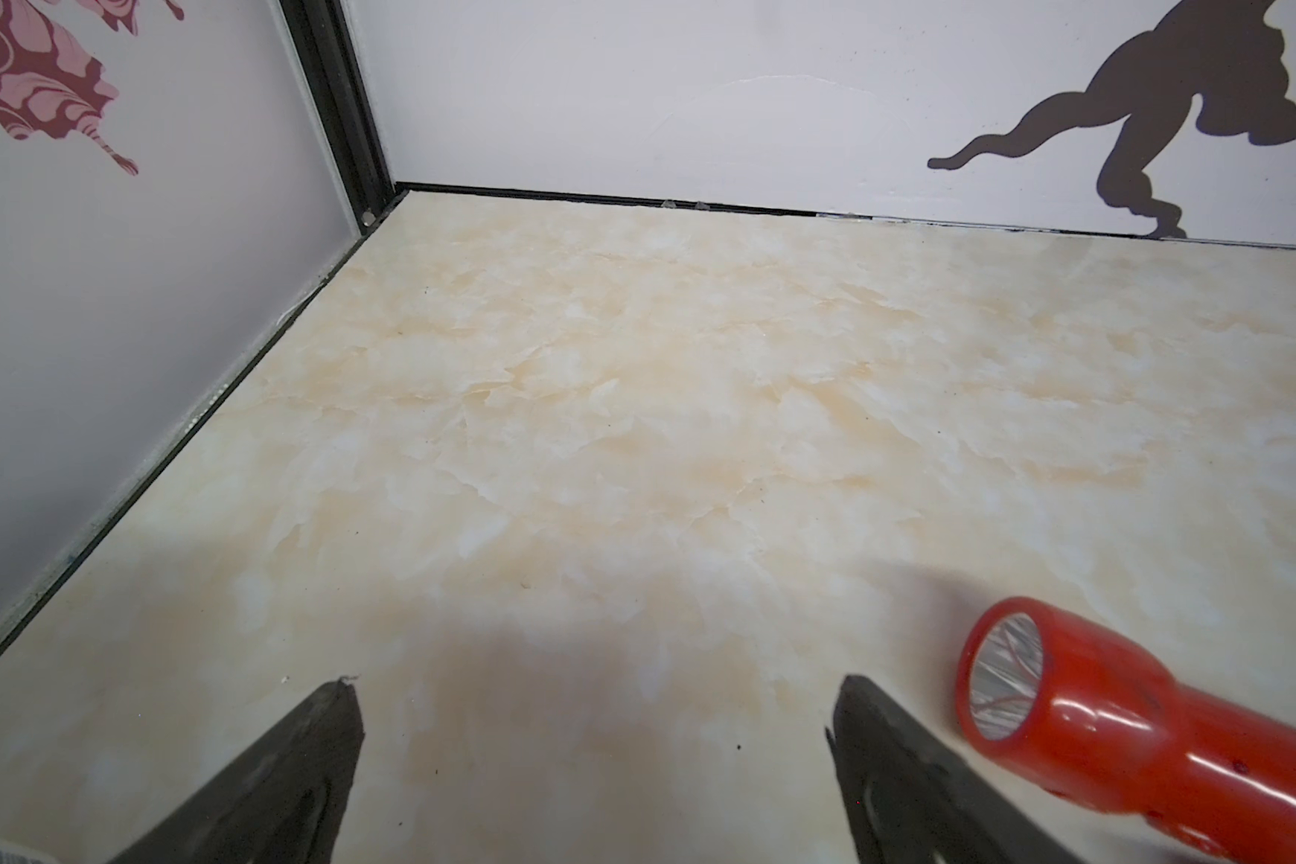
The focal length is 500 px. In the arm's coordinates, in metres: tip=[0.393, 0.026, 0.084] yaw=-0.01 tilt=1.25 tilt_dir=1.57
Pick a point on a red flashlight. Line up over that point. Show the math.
Red flashlight: pixel (1075, 708)
Where the gripper would land: (589, 797)
Error right in the picture ≈ 0.125 m
Error up in the picture ≈ 0.011 m
Picture right, in the arm's axes = (cos(yaw), sin(yaw)) = (cos(-0.01), sin(-0.01)) = (1.000, -0.010)
Picture up, in the arm's axes = (-sin(yaw), cos(yaw)) = (0.010, 1.000)
Move = error right × picture right + error up × picture up = 0.125 × (1.000, -0.010) + 0.011 × (0.010, 1.000) = (0.125, 0.010) m
Target = tip + move = (0.393, 0.026) + (0.125, 0.010) = (0.518, 0.036) m
Length of the move = √(0.125² + 0.010²) = 0.125 m
Lined up before the move (within 0.02 m)? 0.125 ≥ 0.02, so no
